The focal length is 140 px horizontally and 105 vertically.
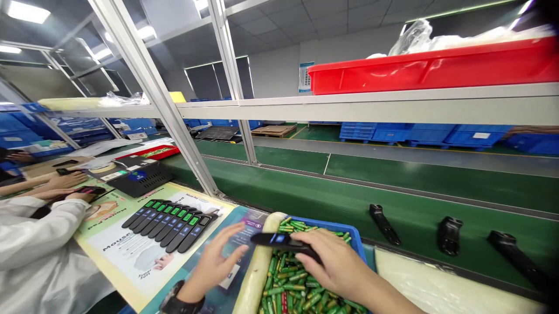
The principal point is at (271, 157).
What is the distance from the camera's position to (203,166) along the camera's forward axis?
1.743ft

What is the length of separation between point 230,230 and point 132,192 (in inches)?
25.58

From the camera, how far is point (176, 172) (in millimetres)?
865

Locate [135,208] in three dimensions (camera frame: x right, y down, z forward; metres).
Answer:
(-0.608, 0.303, 0.609)

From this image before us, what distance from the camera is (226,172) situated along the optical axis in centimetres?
84.1

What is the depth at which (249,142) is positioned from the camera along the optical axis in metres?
0.778

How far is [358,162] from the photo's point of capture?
0.956 metres

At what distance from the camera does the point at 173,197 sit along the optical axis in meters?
0.651

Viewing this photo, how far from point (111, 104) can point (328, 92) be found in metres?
1.176

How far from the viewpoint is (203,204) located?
59.0 cm

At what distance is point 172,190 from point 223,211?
13.83 inches

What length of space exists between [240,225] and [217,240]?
6.1 cm

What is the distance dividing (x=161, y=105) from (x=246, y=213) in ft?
1.769

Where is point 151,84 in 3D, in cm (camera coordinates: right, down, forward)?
(-29.2, -23.5, 33.1)

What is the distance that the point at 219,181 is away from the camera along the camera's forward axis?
0.746m

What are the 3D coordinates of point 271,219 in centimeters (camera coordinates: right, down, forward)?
(0.1, 26.1, 42.8)

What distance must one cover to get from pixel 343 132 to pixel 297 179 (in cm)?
267.9

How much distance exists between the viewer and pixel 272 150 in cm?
114.4
